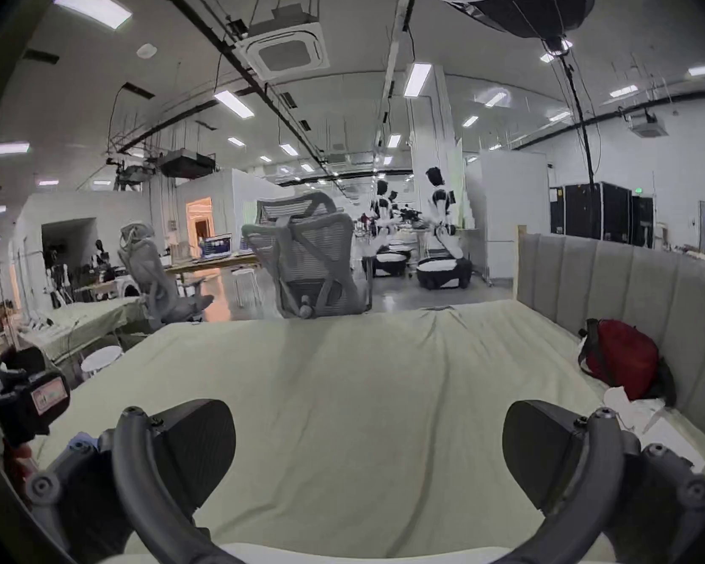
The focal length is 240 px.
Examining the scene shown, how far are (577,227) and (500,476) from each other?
4.39 metres

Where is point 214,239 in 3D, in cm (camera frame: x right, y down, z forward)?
(-136.0, -41.9, 211.7)

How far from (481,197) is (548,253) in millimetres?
2442

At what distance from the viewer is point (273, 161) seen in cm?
698.3

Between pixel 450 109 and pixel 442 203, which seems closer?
pixel 442 203

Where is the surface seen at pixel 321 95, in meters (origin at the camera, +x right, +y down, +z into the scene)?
(-0.963, -5.192, 5.408)

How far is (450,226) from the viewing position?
286.2cm

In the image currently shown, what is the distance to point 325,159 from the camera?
7.35m

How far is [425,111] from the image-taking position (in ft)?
16.06

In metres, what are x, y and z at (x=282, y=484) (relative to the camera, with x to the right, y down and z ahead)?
(-0.136, 0.367, 0.327)

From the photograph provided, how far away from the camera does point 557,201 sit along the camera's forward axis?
3168 millimetres

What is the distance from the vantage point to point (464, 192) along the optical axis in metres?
3.28

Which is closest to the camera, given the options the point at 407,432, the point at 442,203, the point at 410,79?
the point at 407,432

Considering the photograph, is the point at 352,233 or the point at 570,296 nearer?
the point at 570,296

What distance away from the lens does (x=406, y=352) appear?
0.75 metres

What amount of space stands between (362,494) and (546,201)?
359.0 centimetres

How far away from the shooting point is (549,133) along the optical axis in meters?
4.61

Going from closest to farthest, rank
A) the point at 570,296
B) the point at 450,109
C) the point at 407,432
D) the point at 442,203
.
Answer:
1. the point at 407,432
2. the point at 570,296
3. the point at 442,203
4. the point at 450,109

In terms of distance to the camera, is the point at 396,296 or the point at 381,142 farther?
the point at 381,142

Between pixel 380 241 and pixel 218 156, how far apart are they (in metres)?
6.14

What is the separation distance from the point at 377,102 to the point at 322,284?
272.03 inches

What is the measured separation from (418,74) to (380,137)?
3867 millimetres

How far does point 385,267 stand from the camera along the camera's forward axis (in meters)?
3.80
